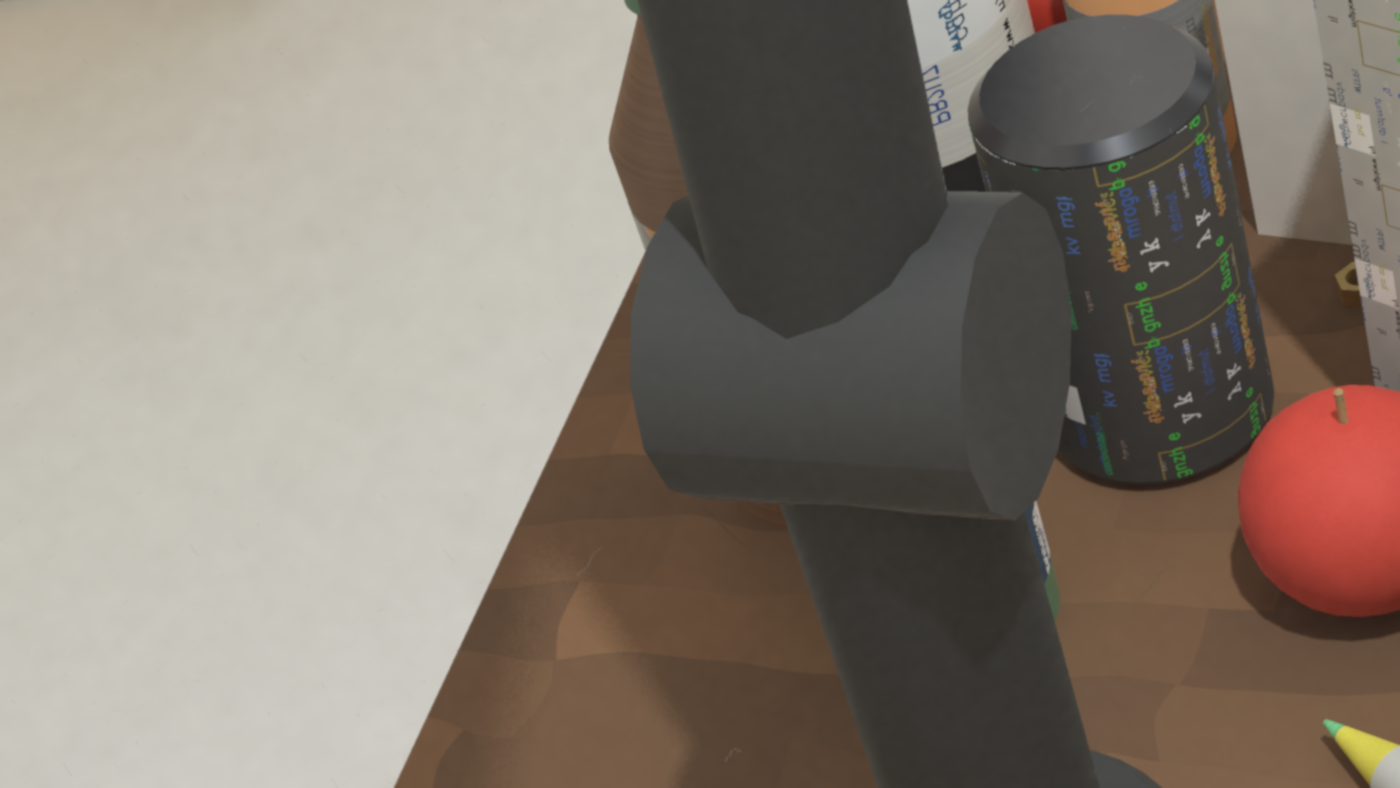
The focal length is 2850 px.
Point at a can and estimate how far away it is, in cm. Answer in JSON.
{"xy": [1135, 240], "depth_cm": 75.1}
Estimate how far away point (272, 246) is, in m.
2.20
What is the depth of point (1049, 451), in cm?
57.8
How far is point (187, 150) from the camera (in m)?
2.34
